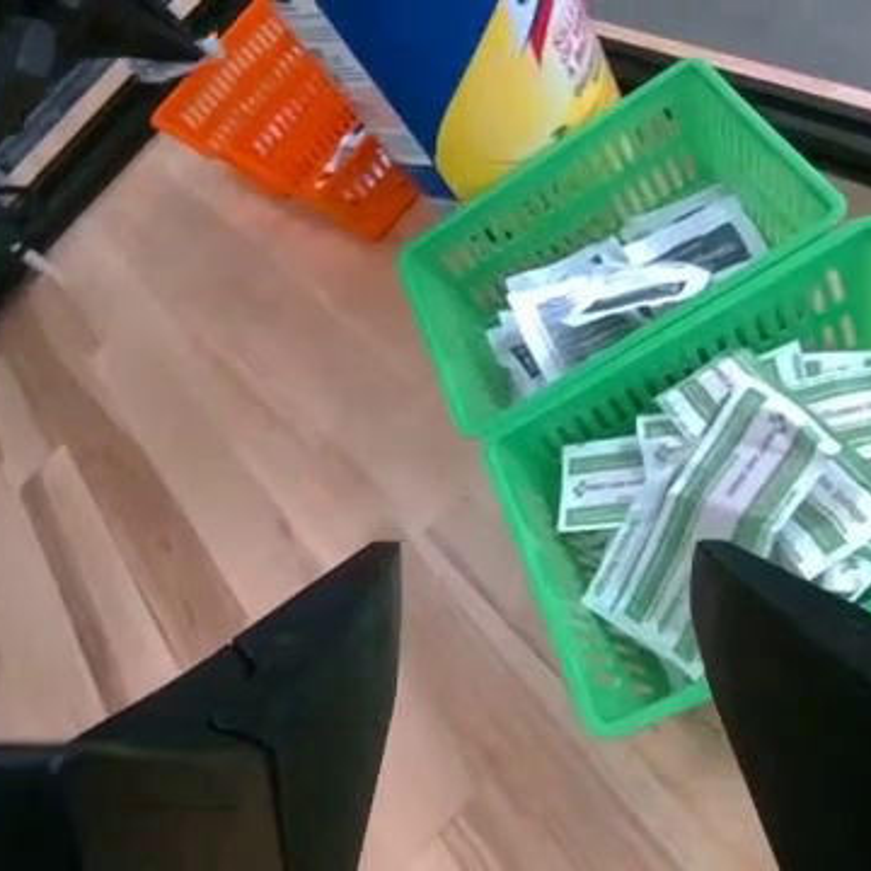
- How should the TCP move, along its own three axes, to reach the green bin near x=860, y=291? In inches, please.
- right: 4.6 inches / up: 0.3 inches / forward: 6.6 inches
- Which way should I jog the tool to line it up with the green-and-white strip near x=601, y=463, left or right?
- right
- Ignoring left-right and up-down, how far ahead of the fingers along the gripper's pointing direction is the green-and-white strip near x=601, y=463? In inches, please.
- 6.2 inches
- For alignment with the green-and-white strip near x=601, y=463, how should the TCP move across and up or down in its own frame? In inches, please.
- right: 1.2 inches / down: 2.0 inches
